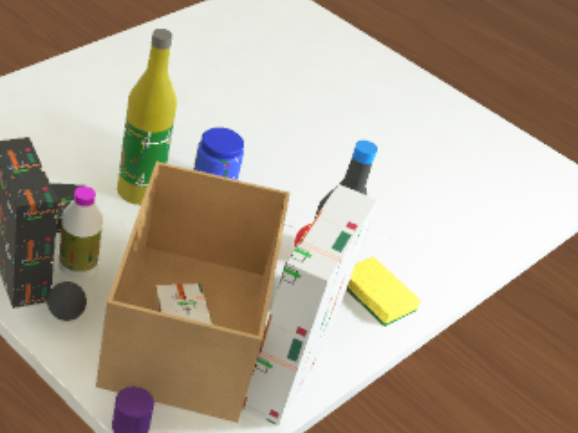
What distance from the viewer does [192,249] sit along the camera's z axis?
1606 mm

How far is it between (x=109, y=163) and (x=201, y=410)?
0.541 m

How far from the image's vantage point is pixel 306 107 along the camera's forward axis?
1.997 m

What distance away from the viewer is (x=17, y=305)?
1462 mm

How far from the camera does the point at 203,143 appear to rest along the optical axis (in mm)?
1672

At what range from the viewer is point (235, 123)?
1913 millimetres

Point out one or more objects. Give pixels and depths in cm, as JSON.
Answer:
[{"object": "cylinder", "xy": [132, 414], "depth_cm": 130.0}, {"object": "box", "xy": [307, 302], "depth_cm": 126.0}, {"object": "ball", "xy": [67, 300], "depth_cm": 143.1}]

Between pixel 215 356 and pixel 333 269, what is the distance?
0.652 feet

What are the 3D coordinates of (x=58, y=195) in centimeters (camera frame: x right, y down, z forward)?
(-36.4, -3.4, 162.2)

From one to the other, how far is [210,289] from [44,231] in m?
0.297

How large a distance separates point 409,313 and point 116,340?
0.504 metres

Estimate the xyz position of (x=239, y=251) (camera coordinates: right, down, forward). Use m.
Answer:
(-0.076, 0.054, 1.598)

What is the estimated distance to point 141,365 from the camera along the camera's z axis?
1348 millimetres

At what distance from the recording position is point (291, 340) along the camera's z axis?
1.307m

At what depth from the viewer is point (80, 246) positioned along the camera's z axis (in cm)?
149.1
